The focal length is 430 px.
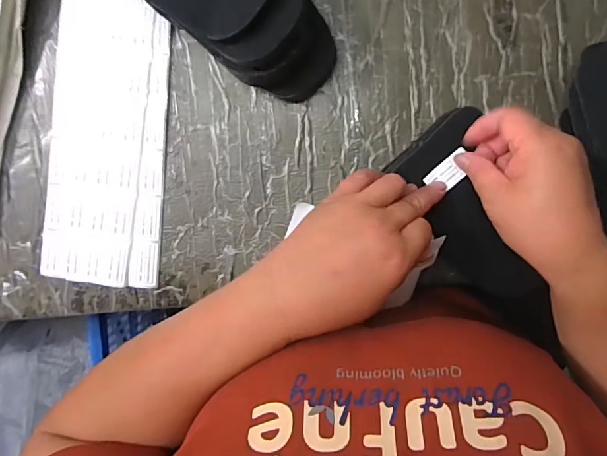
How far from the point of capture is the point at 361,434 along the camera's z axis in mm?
237

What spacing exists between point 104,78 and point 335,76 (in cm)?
20.8

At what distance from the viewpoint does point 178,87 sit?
15.86 inches

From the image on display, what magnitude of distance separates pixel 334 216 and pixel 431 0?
23.5cm

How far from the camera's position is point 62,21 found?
0.401 m

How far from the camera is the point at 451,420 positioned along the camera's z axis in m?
0.236

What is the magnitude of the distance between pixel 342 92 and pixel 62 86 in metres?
0.252

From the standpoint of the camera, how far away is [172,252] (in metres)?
0.418

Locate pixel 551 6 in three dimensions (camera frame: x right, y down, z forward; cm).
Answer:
(22.3, -19.9, 36.2)

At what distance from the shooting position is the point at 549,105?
1.223 ft

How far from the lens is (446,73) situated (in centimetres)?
38.0

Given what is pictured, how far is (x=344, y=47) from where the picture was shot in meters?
0.386

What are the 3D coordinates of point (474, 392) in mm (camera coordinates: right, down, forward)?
(101, 96, 245)

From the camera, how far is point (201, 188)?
41.0 cm

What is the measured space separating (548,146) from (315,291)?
175 mm

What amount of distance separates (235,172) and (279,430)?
9.36 inches

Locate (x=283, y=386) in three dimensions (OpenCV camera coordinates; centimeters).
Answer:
(-1.1, 9.5, 26.2)

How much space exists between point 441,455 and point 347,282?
0.351ft

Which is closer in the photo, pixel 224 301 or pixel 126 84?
pixel 224 301

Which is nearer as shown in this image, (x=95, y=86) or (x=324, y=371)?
(x=324, y=371)

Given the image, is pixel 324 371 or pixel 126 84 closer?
pixel 324 371
